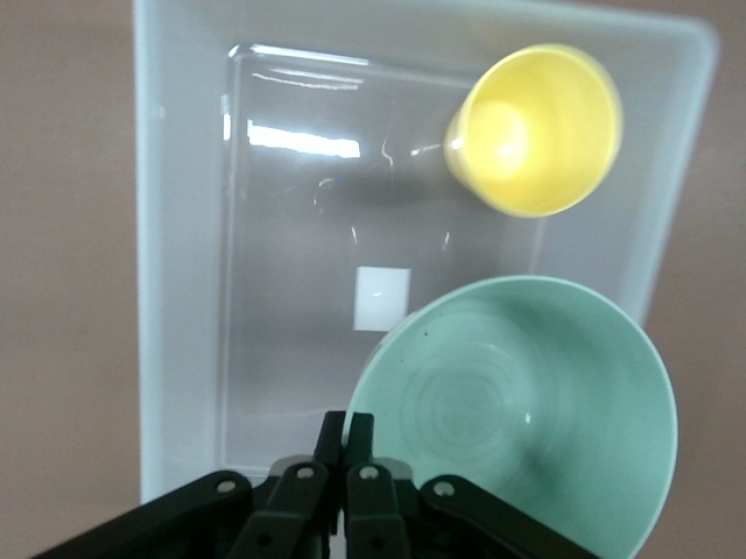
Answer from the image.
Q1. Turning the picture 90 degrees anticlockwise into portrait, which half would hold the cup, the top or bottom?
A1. top

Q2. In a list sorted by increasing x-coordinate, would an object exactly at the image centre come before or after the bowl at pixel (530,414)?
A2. before

